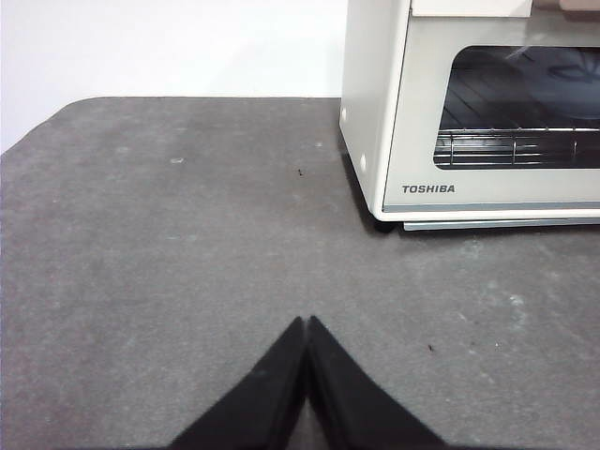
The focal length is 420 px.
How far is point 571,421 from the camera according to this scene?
23.2 cm

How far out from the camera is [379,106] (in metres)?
0.309

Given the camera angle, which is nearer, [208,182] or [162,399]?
[162,399]

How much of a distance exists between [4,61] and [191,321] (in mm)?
613

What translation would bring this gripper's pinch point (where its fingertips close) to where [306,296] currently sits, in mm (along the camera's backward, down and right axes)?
(-188, 22, -2)

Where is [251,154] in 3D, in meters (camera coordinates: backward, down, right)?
(-0.521, -0.087, -0.068)

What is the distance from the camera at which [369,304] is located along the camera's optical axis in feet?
1.001

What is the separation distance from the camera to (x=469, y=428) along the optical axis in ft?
0.747

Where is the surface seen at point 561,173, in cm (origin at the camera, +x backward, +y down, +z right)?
(-33.8, -4.1, 20.1)

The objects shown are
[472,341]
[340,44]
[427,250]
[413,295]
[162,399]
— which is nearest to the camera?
[162,399]

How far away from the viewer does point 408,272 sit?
0.336 meters

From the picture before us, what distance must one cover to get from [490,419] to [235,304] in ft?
0.569

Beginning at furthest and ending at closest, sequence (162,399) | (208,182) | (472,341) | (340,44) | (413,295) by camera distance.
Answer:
(340,44), (208,182), (413,295), (472,341), (162,399)

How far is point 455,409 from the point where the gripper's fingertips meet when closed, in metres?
0.158

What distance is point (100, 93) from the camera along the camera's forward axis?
0.687m

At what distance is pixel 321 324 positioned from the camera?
11.28 inches

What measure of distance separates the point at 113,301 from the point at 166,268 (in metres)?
0.046

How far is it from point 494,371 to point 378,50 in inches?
9.02

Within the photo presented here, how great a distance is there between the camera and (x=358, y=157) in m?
0.403

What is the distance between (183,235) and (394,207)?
183mm

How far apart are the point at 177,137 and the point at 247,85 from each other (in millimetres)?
191

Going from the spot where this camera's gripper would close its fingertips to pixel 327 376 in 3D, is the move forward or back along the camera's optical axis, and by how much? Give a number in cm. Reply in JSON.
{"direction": "back", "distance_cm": 2.8}

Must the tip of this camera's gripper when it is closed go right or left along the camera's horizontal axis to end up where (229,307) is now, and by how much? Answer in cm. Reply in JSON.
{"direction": "left", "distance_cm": 5.6}

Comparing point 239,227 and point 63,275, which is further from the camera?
point 239,227

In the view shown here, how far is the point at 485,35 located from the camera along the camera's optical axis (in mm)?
274

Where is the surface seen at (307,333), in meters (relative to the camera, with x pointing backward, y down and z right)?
(-0.281, 0.071, 0.001)

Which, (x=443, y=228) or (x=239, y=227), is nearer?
(x=443, y=228)
